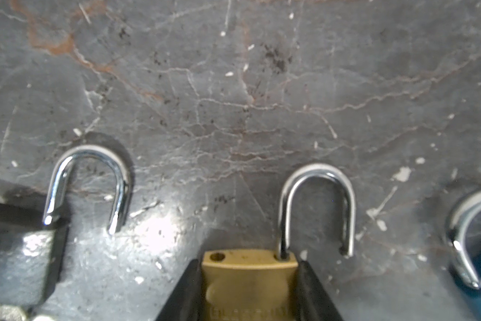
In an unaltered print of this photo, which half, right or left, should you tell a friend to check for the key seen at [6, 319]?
Left.

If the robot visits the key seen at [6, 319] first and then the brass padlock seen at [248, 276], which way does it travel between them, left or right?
Right.

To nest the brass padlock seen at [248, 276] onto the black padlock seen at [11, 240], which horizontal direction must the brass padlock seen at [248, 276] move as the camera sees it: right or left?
Left.

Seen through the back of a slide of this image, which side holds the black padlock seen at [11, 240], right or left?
Right.

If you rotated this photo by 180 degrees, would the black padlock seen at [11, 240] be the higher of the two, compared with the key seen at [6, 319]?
No.

